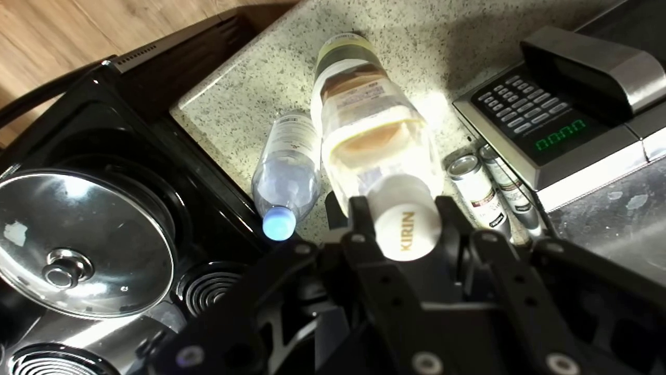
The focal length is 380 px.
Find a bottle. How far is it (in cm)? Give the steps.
Pixel: (285, 178)
Opposite edges: (254, 175), (319, 176)
Size in pixels = sqrt((319 - 254)^2 + (176 - 175)^2) = 65 px
Physical size: about 7.6 cm
Distance from the camera = focal length * physical size / size in pixels = 380 * 7.6 / 65 = 44.4 cm
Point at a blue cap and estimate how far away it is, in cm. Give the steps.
Pixel: (278, 217)
Opposite edges: (263, 223), (295, 223)
Size in pixels = 295 - 263 = 32 px
Physical size: about 3.2 cm
Distance from the camera = focal length * physical size / size in pixels = 380 * 3.2 / 32 = 38.0 cm
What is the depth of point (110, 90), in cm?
50.7
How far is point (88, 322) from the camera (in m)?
0.775
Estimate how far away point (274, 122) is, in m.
0.551
